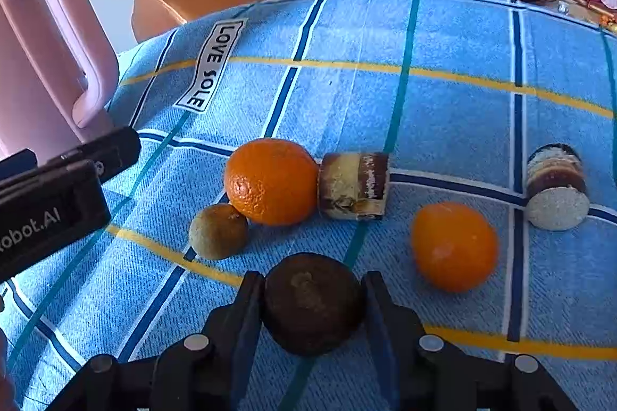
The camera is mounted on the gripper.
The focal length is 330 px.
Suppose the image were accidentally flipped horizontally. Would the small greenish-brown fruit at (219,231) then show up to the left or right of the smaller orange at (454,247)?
right
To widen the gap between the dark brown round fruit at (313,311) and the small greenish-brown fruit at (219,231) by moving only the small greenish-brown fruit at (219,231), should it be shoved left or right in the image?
left
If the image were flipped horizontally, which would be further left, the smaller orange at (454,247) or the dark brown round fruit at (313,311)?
the smaller orange
